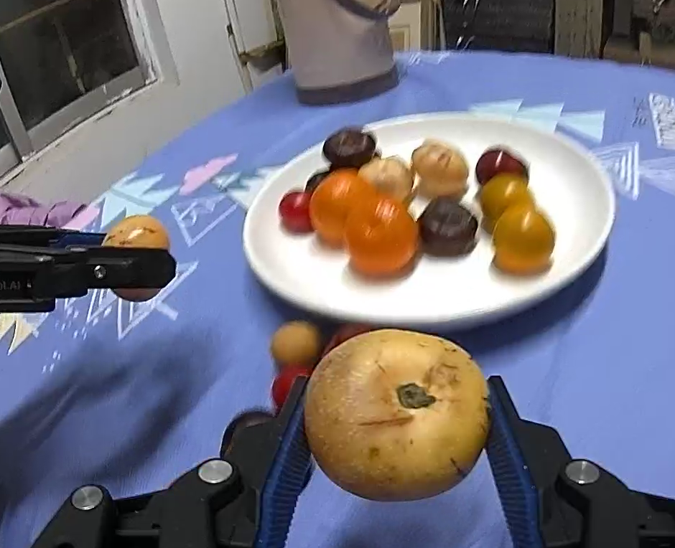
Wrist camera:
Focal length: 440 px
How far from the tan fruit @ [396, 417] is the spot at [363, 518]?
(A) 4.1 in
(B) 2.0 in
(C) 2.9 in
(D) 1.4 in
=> (A)
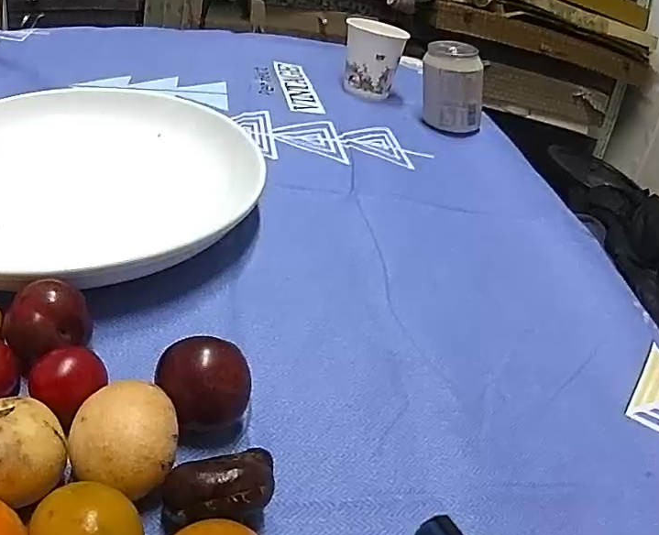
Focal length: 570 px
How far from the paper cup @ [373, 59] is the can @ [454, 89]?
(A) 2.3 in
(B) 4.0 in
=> (B)
